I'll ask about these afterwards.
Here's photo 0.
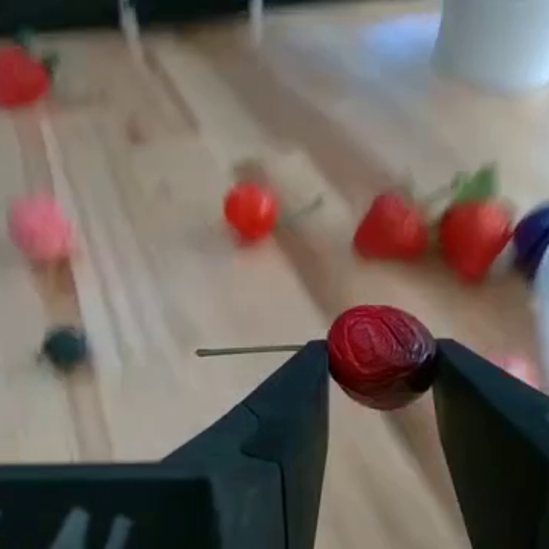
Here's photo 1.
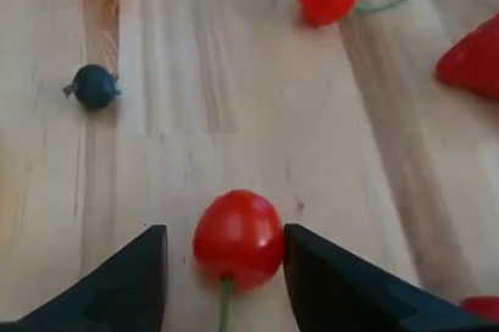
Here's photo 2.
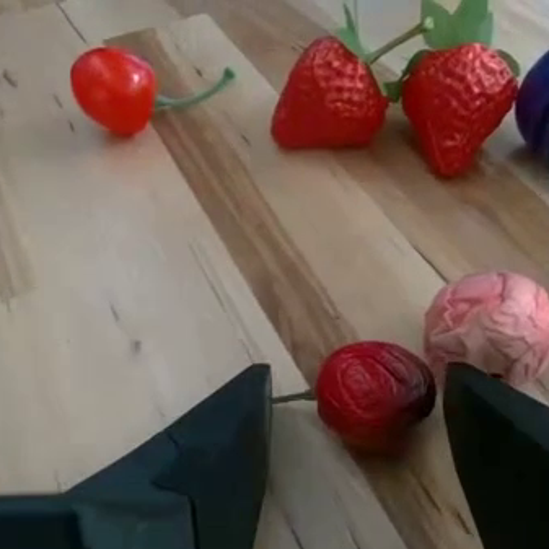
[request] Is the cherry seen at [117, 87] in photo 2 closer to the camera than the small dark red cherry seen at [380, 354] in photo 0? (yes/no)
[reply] No.
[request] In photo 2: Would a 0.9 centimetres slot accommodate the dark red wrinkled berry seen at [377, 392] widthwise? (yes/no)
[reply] No.
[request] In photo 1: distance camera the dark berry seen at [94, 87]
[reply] 13.0 centimetres.
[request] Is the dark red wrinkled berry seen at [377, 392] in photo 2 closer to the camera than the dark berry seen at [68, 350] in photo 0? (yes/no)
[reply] Yes.
